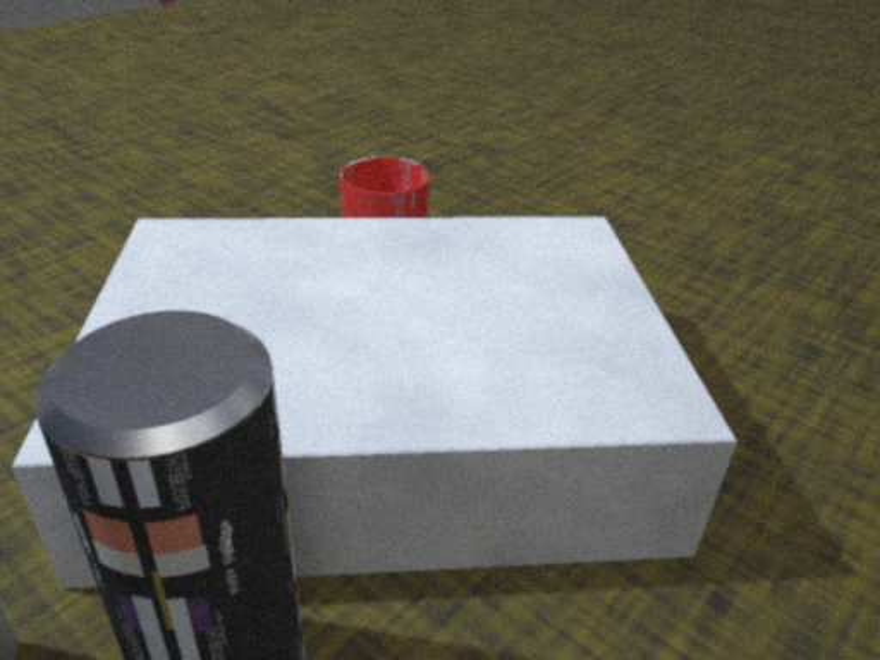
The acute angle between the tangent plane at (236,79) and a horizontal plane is 0°.
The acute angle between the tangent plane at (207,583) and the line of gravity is 0°.
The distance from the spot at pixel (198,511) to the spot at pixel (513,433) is 12.2 cm.
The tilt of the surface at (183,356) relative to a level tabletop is 0°.
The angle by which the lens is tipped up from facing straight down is 55°.
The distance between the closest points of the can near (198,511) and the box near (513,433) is 1.2 cm.
